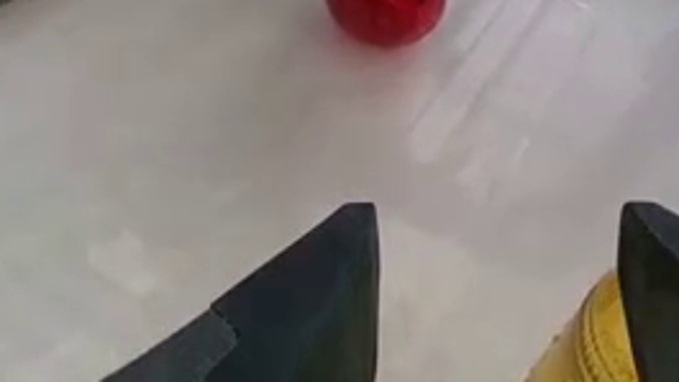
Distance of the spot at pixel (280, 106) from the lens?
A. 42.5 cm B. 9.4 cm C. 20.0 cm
A
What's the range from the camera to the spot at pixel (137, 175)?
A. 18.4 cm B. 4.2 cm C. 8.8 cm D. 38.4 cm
D
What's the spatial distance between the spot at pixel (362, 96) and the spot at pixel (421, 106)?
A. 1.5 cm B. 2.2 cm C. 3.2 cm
C
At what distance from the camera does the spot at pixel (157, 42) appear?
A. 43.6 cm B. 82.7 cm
A
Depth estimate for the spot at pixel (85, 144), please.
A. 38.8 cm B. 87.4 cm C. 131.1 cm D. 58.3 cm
A
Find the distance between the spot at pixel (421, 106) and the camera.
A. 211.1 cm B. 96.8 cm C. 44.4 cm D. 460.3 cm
C
